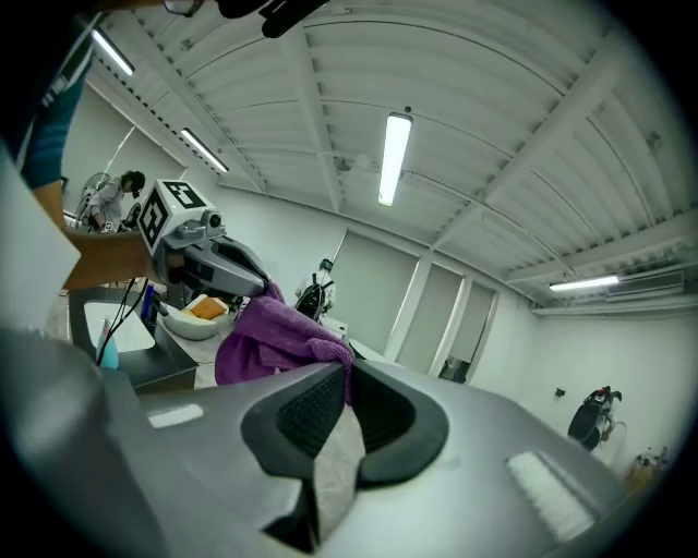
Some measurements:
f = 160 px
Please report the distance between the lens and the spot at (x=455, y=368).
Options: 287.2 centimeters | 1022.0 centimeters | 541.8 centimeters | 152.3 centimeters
287.2 centimeters
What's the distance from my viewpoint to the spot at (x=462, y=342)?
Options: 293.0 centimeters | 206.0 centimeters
293.0 centimeters
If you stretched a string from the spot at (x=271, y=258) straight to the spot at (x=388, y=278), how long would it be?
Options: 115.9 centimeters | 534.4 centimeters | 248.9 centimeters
248.9 centimeters
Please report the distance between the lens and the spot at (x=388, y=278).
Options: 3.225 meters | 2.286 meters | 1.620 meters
3.225 meters
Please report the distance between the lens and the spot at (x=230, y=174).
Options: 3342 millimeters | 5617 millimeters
3342 millimeters
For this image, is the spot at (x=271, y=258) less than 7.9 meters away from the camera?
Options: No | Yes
Yes
